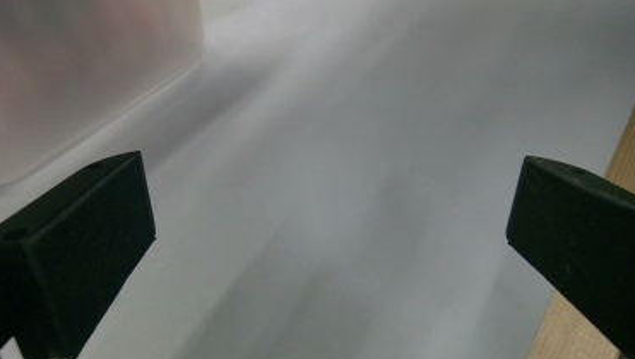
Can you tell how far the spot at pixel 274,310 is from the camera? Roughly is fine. 5 in
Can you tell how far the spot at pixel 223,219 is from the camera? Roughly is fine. 6 in
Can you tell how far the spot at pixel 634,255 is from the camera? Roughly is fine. 3 in
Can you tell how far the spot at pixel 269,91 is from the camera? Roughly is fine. 7 in
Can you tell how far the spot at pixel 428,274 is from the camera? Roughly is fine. 6 in
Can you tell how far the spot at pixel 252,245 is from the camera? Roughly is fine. 6 in
